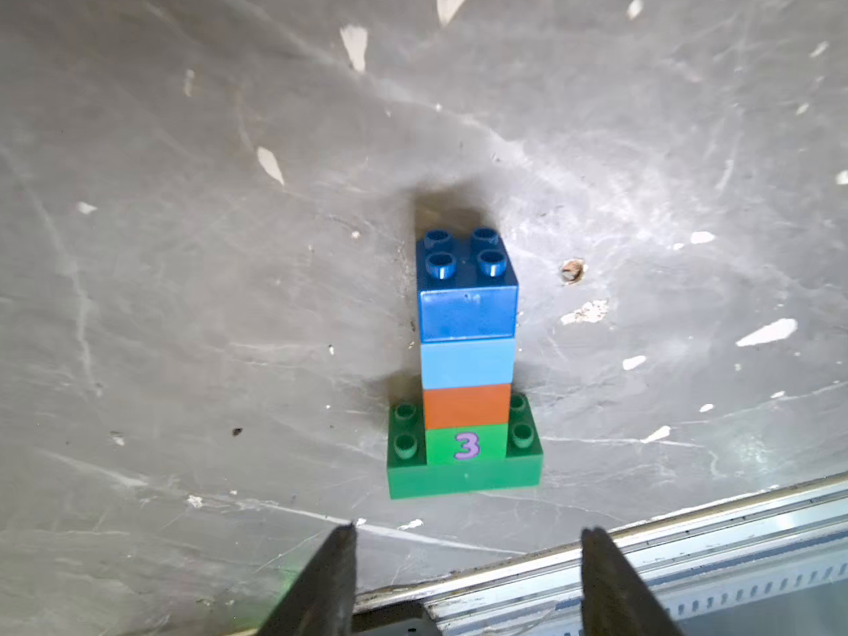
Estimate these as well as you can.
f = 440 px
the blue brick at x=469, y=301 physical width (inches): 1.2
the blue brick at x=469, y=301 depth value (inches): 5.4
